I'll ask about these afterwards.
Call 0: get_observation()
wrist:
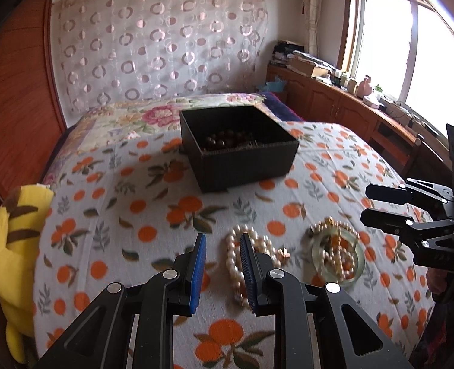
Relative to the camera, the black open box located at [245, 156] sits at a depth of 200 mm.
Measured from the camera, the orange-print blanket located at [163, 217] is 193 mm away.
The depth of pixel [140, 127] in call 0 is 900 mm.
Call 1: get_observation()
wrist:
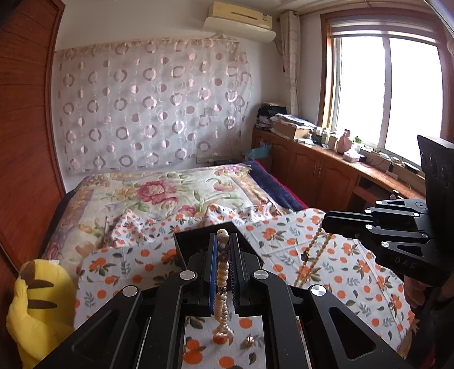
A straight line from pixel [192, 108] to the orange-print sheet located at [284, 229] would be 1873 mm long.
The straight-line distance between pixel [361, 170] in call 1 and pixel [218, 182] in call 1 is 1098 mm.
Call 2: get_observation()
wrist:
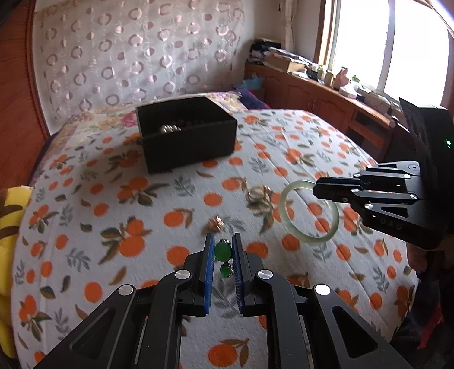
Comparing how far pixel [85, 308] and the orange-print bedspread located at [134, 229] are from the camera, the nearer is pixel [85, 308].
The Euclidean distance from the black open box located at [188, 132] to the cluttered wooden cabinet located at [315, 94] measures 1514 mm.
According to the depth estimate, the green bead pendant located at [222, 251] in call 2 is 114 mm from the camera.
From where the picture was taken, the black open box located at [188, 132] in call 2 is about 216 mm away.
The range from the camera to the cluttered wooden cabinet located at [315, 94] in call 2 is 1301 mm.
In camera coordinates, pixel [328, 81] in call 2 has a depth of 1377 mm.
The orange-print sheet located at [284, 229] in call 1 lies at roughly 462 mm from the camera.
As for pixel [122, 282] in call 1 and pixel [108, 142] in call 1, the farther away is pixel [108, 142] in call 1.
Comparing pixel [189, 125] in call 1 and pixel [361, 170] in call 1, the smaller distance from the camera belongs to pixel [361, 170] in call 1.
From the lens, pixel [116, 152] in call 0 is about 274 mm away.
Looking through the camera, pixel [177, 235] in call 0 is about 177 mm away.
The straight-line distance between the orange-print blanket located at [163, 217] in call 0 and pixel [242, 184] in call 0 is 103 mm.
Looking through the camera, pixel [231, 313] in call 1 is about 251 mm away.
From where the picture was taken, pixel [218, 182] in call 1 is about 1302 mm away.
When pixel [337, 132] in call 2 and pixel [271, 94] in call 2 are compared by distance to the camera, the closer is pixel [337, 132] in call 2.
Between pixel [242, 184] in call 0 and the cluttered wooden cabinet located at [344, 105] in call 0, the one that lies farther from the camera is the cluttered wooden cabinet located at [344, 105] in call 0.
